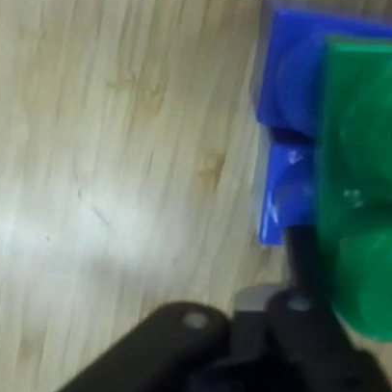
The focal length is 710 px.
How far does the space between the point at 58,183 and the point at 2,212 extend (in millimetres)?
22

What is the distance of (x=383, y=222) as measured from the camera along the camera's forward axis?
150mm

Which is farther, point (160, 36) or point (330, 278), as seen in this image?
point (160, 36)

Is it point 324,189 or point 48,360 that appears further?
point 48,360

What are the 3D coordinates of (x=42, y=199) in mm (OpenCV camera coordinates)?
(-51, 1, 243)

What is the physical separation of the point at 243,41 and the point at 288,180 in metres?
0.06

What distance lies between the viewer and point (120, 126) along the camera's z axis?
0.765 feet

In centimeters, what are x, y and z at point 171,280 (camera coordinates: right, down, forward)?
(-0.8, 3.0, 25.2)

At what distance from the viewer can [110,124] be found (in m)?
0.23

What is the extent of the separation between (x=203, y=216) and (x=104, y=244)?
36 millimetres

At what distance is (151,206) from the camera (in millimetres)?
243

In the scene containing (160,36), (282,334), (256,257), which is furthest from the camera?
(256,257)

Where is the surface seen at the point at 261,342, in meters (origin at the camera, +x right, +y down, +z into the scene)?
(0.011, 0.025, 0.122)

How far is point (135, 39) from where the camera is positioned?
22.3 centimetres

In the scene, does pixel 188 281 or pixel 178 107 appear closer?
pixel 178 107

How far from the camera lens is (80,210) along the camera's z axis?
9.60 inches

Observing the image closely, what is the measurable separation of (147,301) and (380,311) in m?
0.12

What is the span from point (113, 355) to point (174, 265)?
5.52 inches

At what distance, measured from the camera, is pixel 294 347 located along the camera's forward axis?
110 millimetres

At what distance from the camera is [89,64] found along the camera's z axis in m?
0.23

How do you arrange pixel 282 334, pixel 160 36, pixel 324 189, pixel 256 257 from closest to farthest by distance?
pixel 282 334 → pixel 324 189 → pixel 160 36 → pixel 256 257

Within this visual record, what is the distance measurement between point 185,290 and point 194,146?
5.4cm

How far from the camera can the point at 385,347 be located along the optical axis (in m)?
0.26
